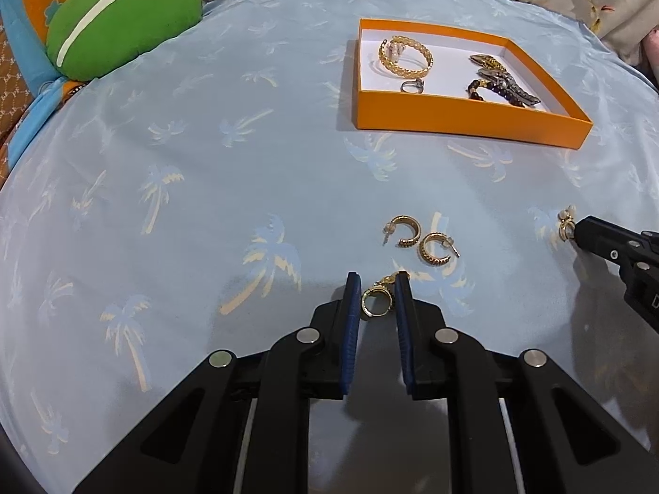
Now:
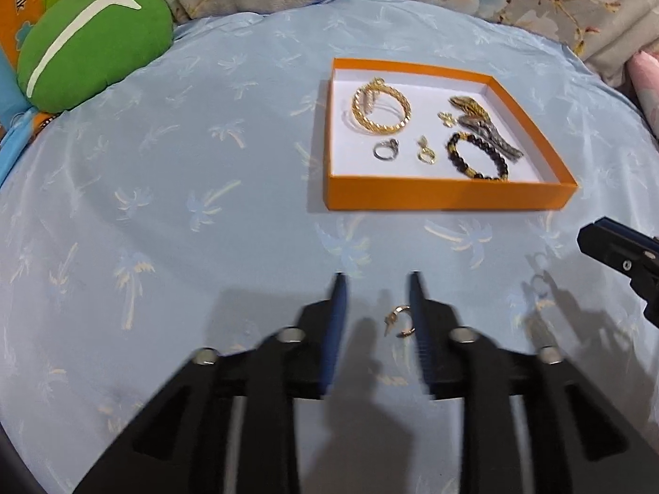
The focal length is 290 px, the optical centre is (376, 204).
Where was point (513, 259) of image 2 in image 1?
[534, 180]
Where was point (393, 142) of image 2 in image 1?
[419, 81]
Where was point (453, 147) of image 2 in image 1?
[474, 90]
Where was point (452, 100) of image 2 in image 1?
[472, 57]
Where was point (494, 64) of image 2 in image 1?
[511, 34]
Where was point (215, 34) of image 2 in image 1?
[245, 5]
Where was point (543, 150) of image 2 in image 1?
[559, 97]
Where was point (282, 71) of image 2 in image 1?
[311, 33]
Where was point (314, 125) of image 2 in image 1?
[343, 70]
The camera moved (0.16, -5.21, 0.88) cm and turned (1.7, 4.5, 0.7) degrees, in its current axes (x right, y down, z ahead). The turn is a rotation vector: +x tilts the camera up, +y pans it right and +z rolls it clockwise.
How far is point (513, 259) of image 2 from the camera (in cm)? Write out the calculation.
Same point in image 1: (534, 180)
Lens distortion: too large to triangulate
Estimated depth ≈ 18.7 cm
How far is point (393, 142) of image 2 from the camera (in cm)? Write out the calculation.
Same point in image 1: (419, 81)
Lens distortion: too large to triangulate
Estimated depth ≈ 24.7 cm
